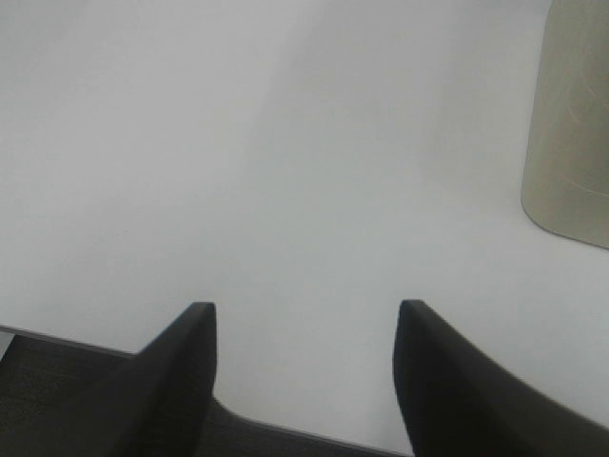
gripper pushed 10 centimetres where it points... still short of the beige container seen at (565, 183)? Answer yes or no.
yes
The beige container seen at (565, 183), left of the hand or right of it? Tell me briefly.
Going by the photo, right.
